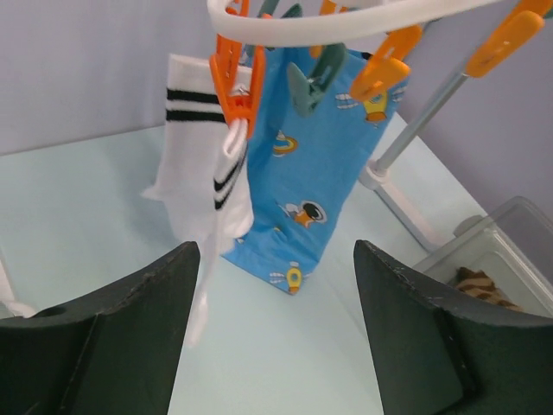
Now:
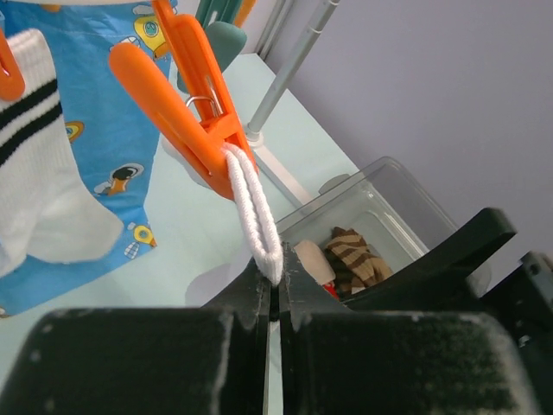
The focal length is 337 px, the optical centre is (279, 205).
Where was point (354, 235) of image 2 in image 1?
[485, 278]
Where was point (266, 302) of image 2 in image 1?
on the gripper
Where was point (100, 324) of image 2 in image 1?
on the gripper
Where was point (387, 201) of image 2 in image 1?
[515, 242]
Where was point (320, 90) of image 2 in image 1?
[440, 124]
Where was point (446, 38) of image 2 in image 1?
out of view
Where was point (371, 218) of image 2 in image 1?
[497, 259]
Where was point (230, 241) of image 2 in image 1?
hidden
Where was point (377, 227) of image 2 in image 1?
[503, 270]
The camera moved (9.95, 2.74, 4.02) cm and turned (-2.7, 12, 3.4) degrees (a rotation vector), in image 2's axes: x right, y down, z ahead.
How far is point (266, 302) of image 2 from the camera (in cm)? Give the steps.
Match in image 1: it moves with the camera, so can't triangulate
Depth by eye ≈ 8.3 cm
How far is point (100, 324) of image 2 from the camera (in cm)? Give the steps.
Match in image 1: it moves with the camera, so can't triangulate
Depth by eye ≈ 3.3 cm
